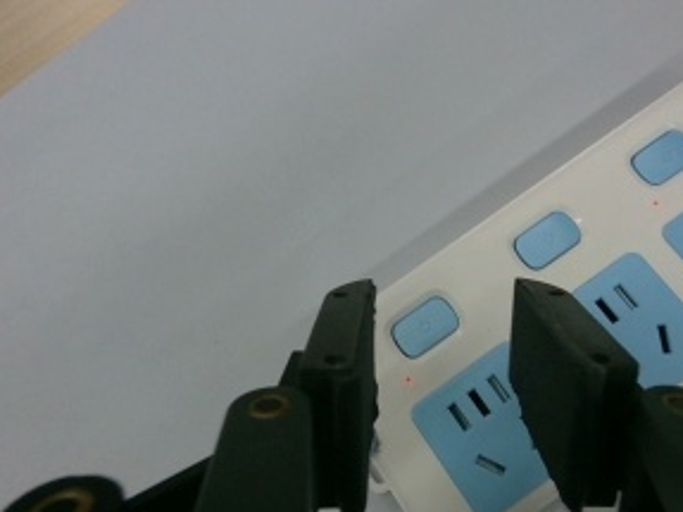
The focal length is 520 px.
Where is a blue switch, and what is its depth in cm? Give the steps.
Pixel: (669, 153)
Opposite edges: (652, 141), (675, 171)
Span in the image = √((675 − 652)² + (171 − 141)²) = 38 px
Real span ≈ 1.1 cm
Depth = focal length × real span ÷ span in the image = 520 × 1.1 ÷ 38 = 15.1 cm
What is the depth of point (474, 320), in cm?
14.3
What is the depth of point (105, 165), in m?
0.207
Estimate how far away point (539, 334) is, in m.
0.089
